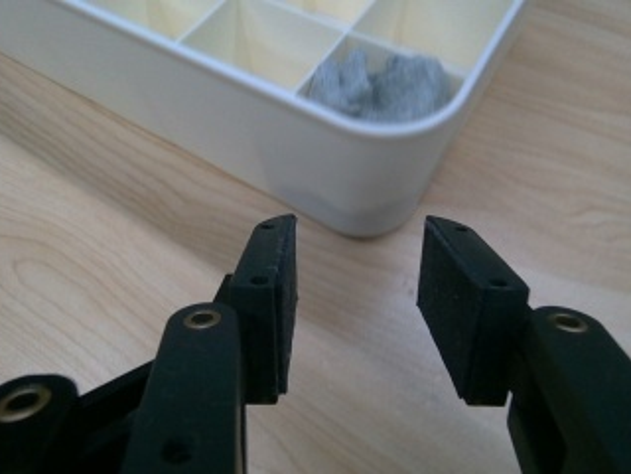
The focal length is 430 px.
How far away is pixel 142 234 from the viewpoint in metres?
0.191

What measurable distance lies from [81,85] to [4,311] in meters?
0.109

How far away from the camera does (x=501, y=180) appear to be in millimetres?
198

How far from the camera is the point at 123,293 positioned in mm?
179

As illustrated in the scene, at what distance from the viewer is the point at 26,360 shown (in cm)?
16.8

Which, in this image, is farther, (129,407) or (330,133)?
(330,133)

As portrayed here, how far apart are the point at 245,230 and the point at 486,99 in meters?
0.141

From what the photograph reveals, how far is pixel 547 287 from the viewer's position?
0.174 m

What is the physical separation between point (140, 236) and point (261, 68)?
0.106 metres

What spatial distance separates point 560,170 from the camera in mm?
200

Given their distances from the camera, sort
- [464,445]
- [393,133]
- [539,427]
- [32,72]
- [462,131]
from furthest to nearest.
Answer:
[32,72], [462,131], [464,445], [393,133], [539,427]

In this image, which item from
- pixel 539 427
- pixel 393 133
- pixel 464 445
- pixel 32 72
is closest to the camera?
pixel 539 427

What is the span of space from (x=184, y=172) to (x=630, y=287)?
0.201 m

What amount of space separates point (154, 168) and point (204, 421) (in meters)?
0.178

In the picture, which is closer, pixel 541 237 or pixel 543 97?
pixel 541 237

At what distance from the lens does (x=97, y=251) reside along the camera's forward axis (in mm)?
188

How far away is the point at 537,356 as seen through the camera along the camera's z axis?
0.065m

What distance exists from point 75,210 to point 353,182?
5.33 inches

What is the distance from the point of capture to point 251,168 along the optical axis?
0.579 ft

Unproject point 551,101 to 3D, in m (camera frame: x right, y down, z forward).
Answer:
(0.123, -0.070, 0.219)

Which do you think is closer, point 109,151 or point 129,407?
point 129,407

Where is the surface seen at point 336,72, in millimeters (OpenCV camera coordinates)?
(8, -64, 167)

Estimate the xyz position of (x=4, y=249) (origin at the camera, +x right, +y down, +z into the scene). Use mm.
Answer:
(-137, 6, 191)
